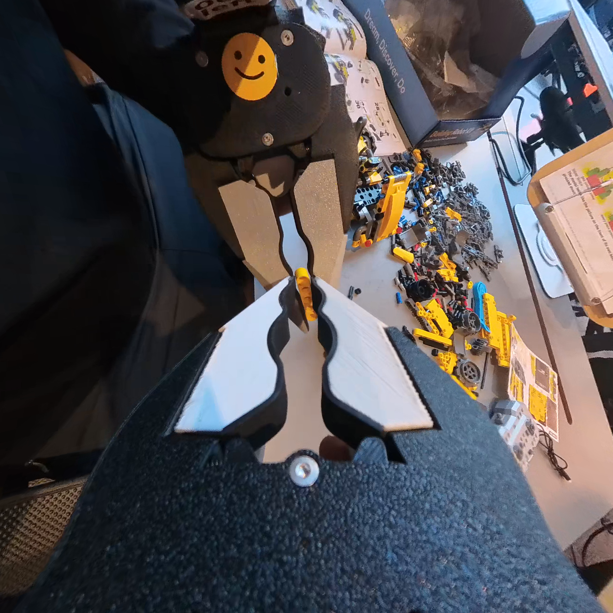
1. how far away is the point at (372, 240) from the camera in this shot
(Unit: meters) Digits only.
0.319
2. What's the distance from my viewpoint to the point at (506, 103) (meters)? Digits only.
0.462
3. The point at (585, 73) is further than the point at (53, 169) by how much (meters)? Digits only.
1.336
4. By what amount is the point at (587, 390) deeper than the point at (50, 522) (meters)? Digits only.
0.354
5. What's the camera depth reading for the point at (275, 95) (meters)? Digits only.
0.124
